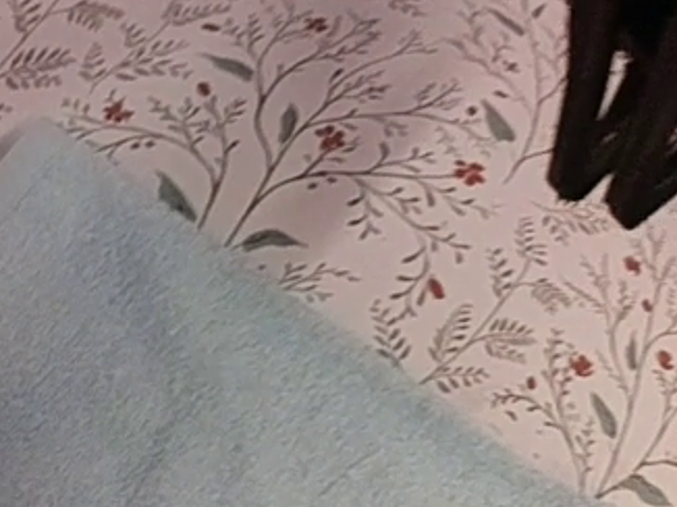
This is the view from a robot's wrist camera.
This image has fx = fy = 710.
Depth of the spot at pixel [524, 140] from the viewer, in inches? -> 15.6
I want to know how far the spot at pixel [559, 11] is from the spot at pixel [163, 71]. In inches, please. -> 12.3
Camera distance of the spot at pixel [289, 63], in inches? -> 14.7
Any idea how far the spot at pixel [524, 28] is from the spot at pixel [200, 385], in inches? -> 13.5
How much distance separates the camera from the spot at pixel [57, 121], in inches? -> 12.1
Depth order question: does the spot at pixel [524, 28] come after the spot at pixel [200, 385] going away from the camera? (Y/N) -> Y
